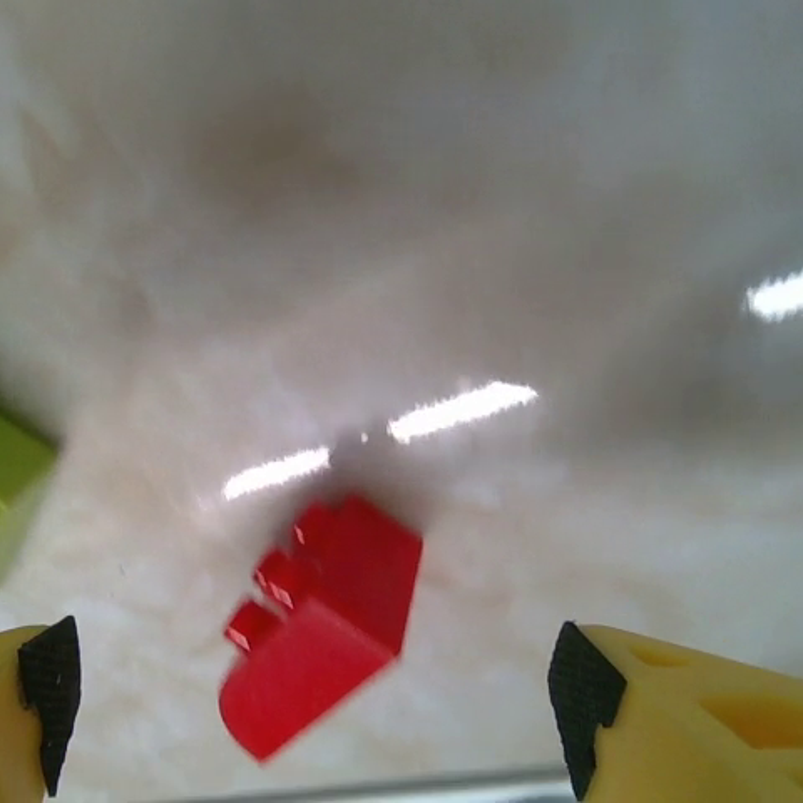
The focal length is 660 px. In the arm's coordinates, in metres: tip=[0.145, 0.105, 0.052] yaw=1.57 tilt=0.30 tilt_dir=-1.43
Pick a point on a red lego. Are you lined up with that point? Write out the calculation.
Red lego: at (323, 621)
Where the gripper would land: (377, 479)
Offset right in the picture ≈ -0.002 m
Offset up in the picture ≈ -0.009 m
Picture right, in the arm's axes = (cos(yaw), sin(yaw)) = (cos(1.57), sin(1.57)) = (0.001, 1.000)
Picture up, in the arm's axes = (-sin(yaw), cos(yaw)) = (-1.000, 0.001)
Move = offset right × picture right + offset up × picture up = -0.002 × (0.001, 1.000) + (-0.009) × (-1.000, 0.001) = (0.009, -0.002) m
Goal = tip + move = (0.145, 0.105) + (0.009, -0.002) = (0.154, 0.103) m
Distance to move = √(0.009² + (-0.002)²) = 0.009 m
Lined up (within 0.02 m)? 0.009 < 0.02, so yes
